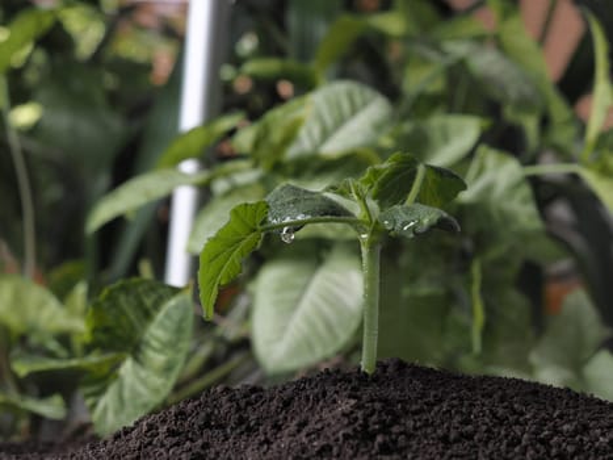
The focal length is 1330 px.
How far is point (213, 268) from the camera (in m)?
0.570
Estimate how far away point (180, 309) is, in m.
0.719
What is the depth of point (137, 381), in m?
0.728
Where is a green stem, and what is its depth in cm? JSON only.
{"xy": [370, 301], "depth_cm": 60.0}
